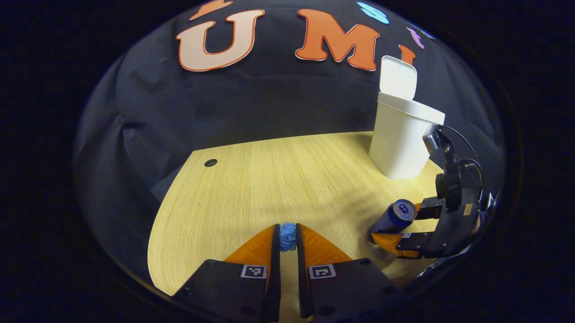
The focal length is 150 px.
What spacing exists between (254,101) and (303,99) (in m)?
0.134

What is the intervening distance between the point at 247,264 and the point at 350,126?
0.529 m

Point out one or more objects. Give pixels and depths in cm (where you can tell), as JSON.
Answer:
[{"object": "can", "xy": [394, 216]}, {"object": "blue crumpled paper", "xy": [288, 235], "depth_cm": 11.1}, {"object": "white bin", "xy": [403, 139]}, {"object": "desk", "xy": [251, 188]}]

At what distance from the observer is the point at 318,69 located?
299 millimetres

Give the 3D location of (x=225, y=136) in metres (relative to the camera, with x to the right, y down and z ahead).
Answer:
(-0.170, -0.090, 0.368)

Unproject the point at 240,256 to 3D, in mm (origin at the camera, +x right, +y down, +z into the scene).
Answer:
(-30, 67, 70)

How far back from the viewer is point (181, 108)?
259 mm

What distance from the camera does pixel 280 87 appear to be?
0.317m

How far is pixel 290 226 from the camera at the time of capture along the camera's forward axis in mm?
124

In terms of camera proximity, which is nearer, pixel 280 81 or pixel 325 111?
pixel 280 81

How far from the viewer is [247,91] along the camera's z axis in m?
0.297

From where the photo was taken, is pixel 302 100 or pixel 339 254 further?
pixel 302 100

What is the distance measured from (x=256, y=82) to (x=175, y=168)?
0.382 m

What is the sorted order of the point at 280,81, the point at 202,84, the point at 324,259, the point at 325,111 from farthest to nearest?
the point at 325,111, the point at 280,81, the point at 202,84, the point at 324,259

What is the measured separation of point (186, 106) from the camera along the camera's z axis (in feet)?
0.856

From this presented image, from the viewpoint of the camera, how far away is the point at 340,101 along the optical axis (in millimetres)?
390

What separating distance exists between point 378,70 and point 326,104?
25.7 cm

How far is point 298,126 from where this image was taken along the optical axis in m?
0.418
